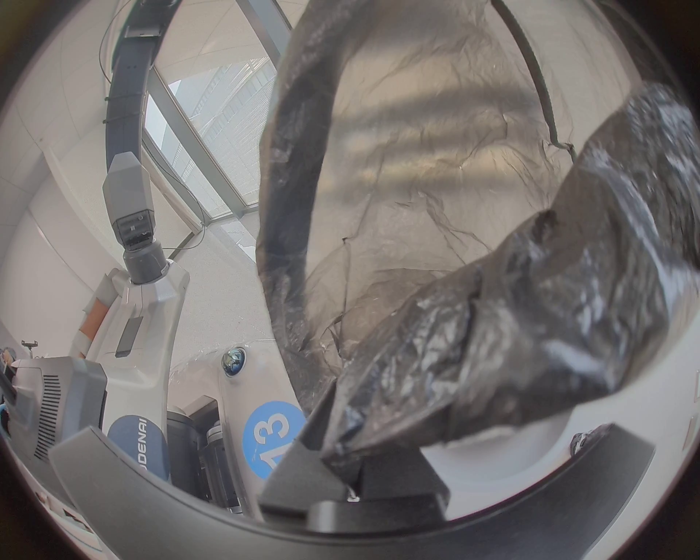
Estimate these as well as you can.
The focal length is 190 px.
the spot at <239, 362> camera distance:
0.25 m
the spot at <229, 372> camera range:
0.24 m
